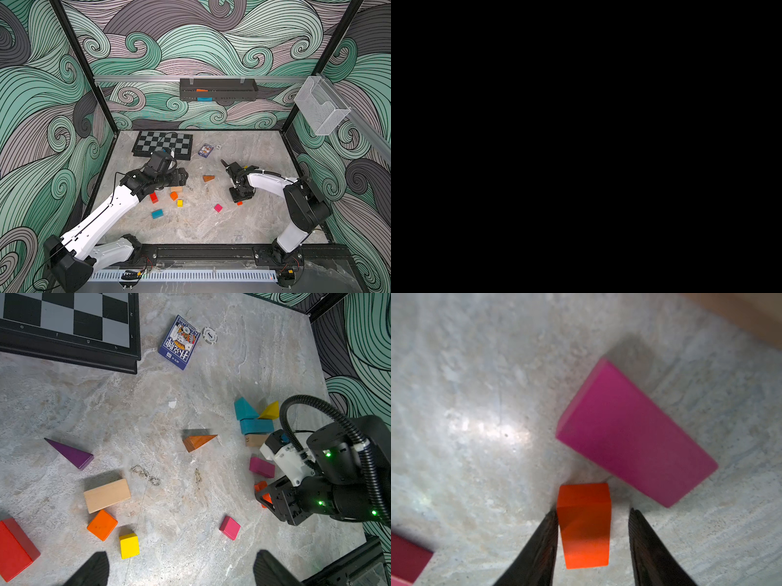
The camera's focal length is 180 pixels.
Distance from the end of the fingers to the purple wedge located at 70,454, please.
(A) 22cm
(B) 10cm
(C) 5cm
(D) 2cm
A
